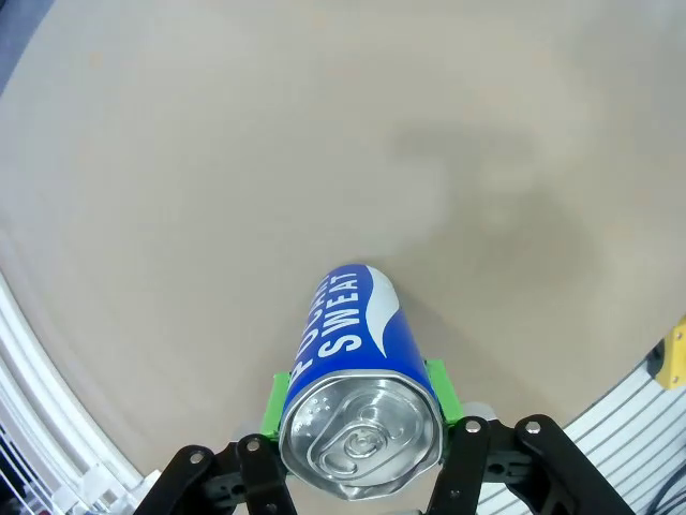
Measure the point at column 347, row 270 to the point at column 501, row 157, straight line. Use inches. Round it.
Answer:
4 inches
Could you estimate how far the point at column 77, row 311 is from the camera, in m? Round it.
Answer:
0.29 metres
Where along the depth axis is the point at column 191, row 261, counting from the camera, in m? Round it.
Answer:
0.26 metres
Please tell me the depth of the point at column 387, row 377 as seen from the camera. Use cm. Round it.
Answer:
10 centimetres
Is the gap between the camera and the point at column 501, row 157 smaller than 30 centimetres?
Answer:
Yes
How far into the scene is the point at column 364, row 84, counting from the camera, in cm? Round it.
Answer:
21 centimetres
